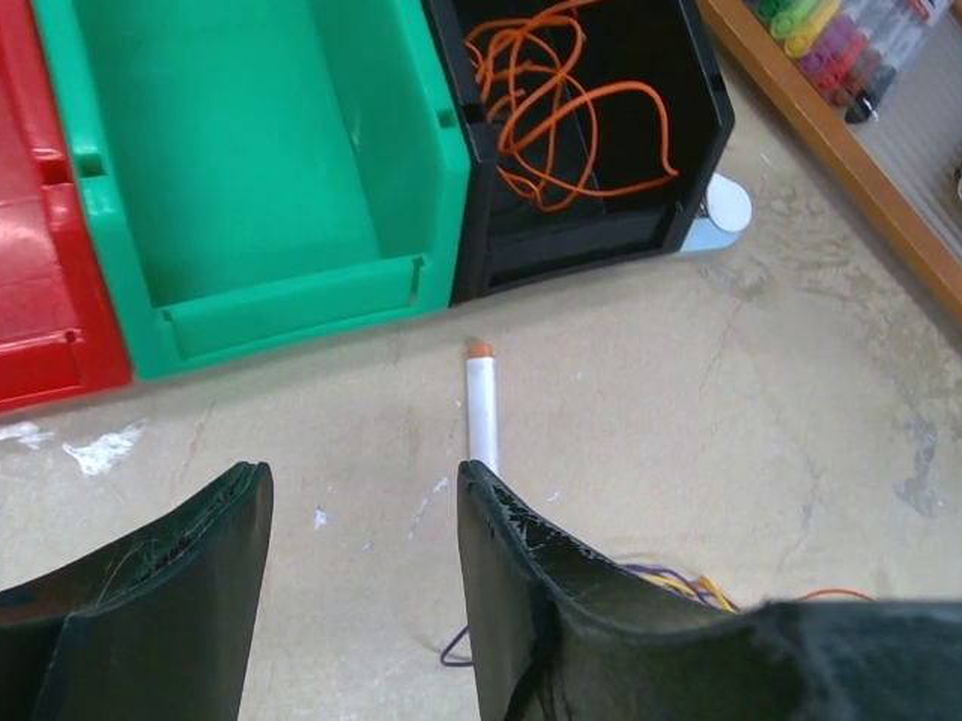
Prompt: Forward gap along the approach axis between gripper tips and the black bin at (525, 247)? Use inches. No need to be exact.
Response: About 5 inches.

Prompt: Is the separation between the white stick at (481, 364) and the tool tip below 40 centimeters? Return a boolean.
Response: True

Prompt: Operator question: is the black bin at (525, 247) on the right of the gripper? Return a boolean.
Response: True

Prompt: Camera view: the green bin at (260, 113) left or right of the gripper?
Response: Left.

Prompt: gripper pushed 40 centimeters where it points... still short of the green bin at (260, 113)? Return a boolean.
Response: False

